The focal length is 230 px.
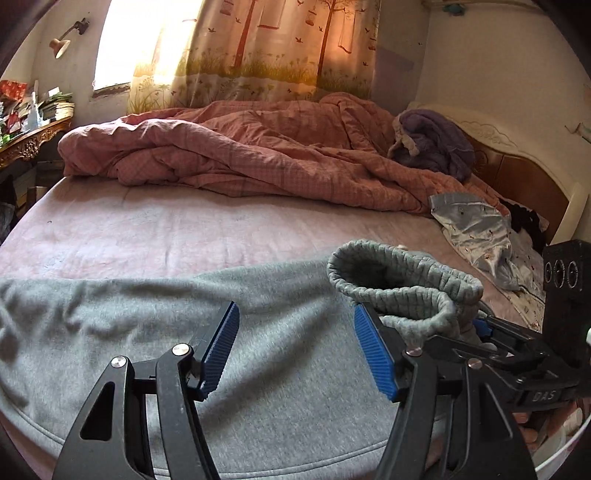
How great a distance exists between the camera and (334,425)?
0.473 feet

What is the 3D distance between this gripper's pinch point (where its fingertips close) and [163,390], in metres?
0.091

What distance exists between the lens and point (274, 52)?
0.901 m

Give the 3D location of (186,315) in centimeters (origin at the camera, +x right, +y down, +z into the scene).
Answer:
(-10.7, 6.8, 20.0)

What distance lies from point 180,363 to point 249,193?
0.464m

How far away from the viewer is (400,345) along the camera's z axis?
0.246ft

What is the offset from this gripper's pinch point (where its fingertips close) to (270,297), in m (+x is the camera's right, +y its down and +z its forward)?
(-0.024, 0.019, 0.104)

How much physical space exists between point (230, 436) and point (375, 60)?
183.6 centimetres

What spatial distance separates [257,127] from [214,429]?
0.664m

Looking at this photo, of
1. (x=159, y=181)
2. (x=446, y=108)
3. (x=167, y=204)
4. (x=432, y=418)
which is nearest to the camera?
(x=432, y=418)

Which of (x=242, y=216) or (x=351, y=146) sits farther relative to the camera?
(x=351, y=146)

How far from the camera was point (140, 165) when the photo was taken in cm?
42.3

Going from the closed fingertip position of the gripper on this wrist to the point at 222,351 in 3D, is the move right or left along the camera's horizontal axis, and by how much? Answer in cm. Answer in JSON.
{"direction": "left", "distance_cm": 2.8}

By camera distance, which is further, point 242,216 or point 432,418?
point 242,216

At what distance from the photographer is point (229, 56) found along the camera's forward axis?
0.890 meters

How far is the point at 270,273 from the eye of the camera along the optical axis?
0.840ft

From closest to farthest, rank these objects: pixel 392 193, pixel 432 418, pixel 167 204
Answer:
1. pixel 432 418
2. pixel 167 204
3. pixel 392 193

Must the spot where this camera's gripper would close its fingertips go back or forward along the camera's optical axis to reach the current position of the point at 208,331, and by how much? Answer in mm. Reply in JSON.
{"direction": "back", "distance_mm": 48}

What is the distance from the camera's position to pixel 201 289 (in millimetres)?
221

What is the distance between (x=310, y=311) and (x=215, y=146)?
1.336 feet

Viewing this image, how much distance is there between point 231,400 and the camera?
150mm

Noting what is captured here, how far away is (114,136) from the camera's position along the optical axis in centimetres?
38.6

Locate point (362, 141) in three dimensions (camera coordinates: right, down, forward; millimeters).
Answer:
(267, -411, 794)

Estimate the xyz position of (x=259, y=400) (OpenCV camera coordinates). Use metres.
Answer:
(-0.029, 0.127, 0.155)

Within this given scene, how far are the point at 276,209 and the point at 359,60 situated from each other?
135.9 centimetres

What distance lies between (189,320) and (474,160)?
101.8 centimetres

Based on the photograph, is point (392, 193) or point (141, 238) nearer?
point (141, 238)
